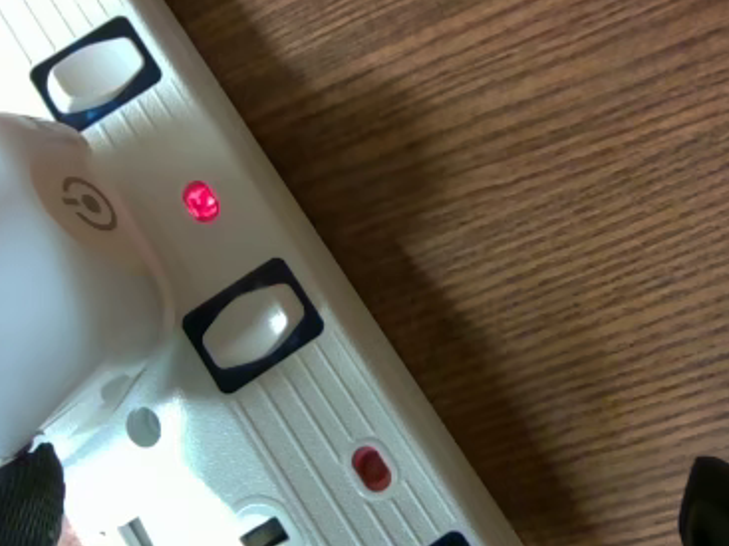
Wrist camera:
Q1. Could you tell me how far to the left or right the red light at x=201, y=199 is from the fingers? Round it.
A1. Looks like 1 inch to the left.

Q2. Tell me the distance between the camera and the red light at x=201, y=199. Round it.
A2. Its depth is about 4 inches.

